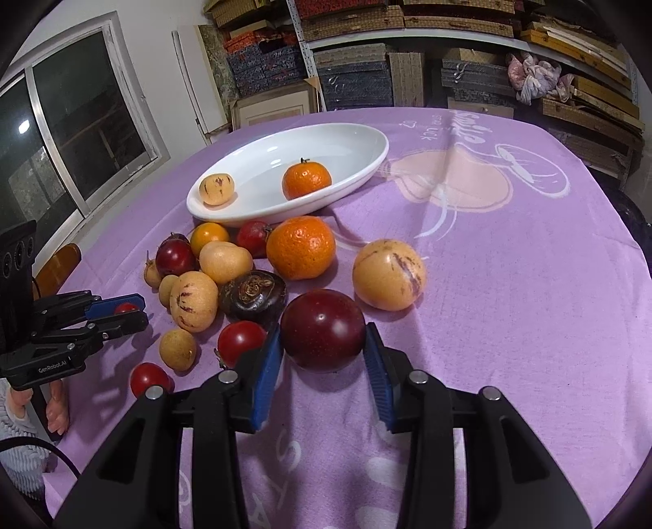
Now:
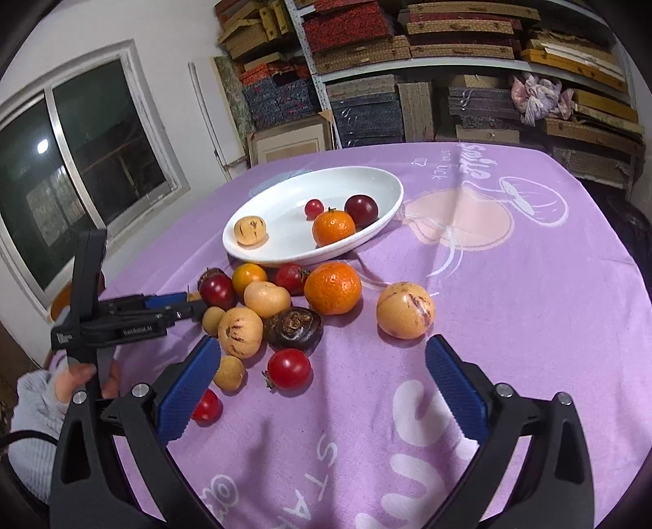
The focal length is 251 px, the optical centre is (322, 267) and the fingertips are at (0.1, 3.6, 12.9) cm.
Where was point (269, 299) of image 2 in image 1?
[225, 261]
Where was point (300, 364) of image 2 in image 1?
[254, 339]
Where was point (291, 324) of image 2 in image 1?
[248, 290]
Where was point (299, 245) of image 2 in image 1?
[267, 202]
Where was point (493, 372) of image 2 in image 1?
[496, 355]
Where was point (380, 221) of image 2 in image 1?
[361, 172]
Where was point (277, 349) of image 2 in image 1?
[232, 321]
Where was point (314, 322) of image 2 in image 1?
[276, 288]
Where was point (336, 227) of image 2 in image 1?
[309, 179]
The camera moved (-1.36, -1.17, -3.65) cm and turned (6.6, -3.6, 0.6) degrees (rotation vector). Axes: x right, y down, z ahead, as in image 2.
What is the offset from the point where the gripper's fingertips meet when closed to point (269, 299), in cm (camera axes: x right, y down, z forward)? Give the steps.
In image 1: (225, 261)
Lens distortion: too large to triangulate
Depth by eye: about 21.4 cm
Right of the camera = (x - centre x) * depth / focal length = (269 - 322) * 21.4 / 251 = -4.5 cm
Down from the camera = (y - centre y) * depth / focal length = (299 - 267) * 21.4 / 251 = 2.7 cm
From the fingertips = (right, down, depth) - fingertips = (-4.5, 2.7, 21.4) - (0.1, 3.6, 12.9) = (-4.6, -0.9, 8.5) cm
Would closing now pinch that exact spot? no
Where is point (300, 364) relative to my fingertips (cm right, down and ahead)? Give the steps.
In image 1: (254, 339)
Lens distortion: small
With the camera's turn undone = (254, 339) rotated by (-6.6, 3.6, -0.6) degrees = (269, 371)
Shift in x = 269 - 300 = -31 px
Pixels from centre = 269 - 322 = -53 px
Depth = (focal length * move right - pixels from centre * move ahead) / shift = (251 * (-1.36) - (-53) * (-3.65)) / (-31) = (-341.36 - 193.45) / (-31) = -534.81 / (-31) = 17.3 cm
Right of the camera: about -1.6 cm
Down from the camera: about 7.0 cm
From the fingertips = (right, down, depth) - fingertips = (-1.6, 7.0, 17.3) - (0.1, 3.6, 12.9) = (-1.7, 3.4, 4.4) cm
Would closing now pinch that exact spot? no
